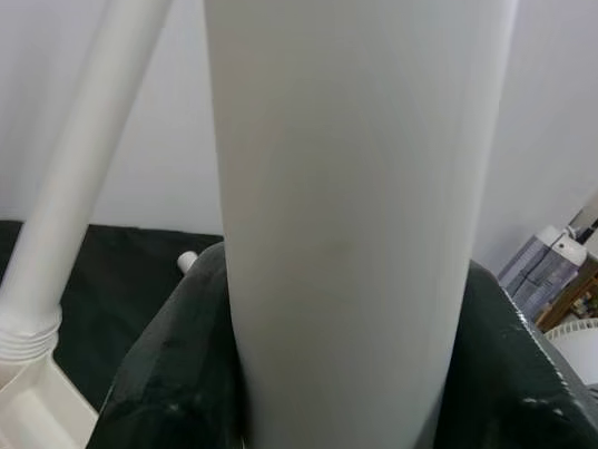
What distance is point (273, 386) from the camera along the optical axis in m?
0.062

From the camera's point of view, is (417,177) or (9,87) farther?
(9,87)

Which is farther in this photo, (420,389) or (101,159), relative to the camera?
(101,159)

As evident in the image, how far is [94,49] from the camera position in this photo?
0.869ft

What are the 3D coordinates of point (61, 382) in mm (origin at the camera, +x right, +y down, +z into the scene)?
(-173, 115, 325)

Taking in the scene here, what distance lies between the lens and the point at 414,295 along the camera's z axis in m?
0.056

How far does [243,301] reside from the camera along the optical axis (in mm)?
61

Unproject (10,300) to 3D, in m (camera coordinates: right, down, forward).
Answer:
(-0.203, 0.053, 0.312)

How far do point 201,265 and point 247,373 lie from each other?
0.020m

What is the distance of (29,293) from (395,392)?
323mm

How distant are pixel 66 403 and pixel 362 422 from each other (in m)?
0.327

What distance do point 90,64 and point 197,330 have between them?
25.7 cm

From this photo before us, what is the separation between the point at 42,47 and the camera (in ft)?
1.319

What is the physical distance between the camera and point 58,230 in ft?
0.960

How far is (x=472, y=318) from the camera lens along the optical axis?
0.063 m

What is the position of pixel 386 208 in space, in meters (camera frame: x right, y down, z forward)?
(0.010, -0.002, 0.053)

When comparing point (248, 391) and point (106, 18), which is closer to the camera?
point (248, 391)

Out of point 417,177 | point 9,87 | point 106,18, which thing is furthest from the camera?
point 9,87

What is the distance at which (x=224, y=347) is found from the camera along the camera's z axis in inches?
2.39

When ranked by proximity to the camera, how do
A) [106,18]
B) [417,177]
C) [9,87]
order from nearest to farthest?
[417,177] → [106,18] → [9,87]

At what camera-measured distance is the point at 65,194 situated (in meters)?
0.280
